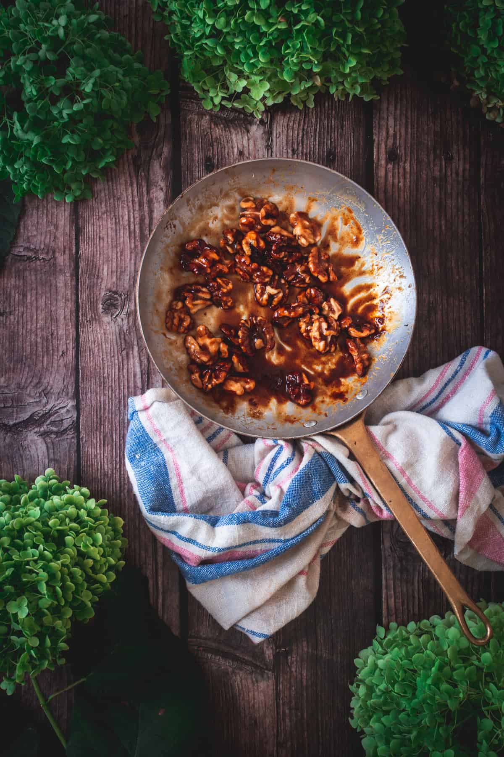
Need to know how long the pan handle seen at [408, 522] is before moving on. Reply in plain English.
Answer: It comes to about 192 millimetres.
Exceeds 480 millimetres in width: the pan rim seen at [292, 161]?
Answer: No.
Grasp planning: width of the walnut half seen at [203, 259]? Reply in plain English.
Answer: roughly 26 millimetres
